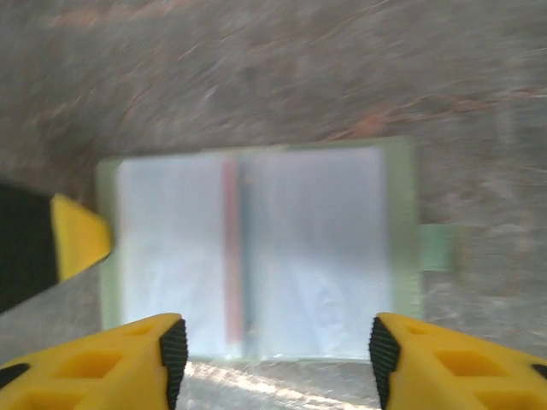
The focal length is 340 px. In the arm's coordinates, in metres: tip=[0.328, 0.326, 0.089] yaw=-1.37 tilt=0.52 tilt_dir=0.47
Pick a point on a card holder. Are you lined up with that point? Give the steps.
Card holder: pixel (256, 248)
Spot straight below the gripper: (298, 284)
Error right in the picture ≈ -0.020 m
Error up in the picture ≈ 0.016 m
Picture right, in the arm's axes = (cos(yaw), sin(yaw)) = (cos(-1.37), sin(-1.37)) = (0.199, -0.980)
Picture up, in the arm's axes = (-sin(yaw), cos(yaw)) = (0.980, 0.199)
Move = error right × picture right + error up × picture up = -0.020 × (0.199, -0.980) + 0.016 × (0.980, 0.199) = (0.012, 0.023) m
New position = tip + move = (0.328, 0.326) + (0.012, 0.023) = (0.340, 0.349) m
Length of the move = √(0.012² + 0.023²) = 0.026 m
Lined up (within 0.02 m)? 0.026 ≥ 0.02, so no
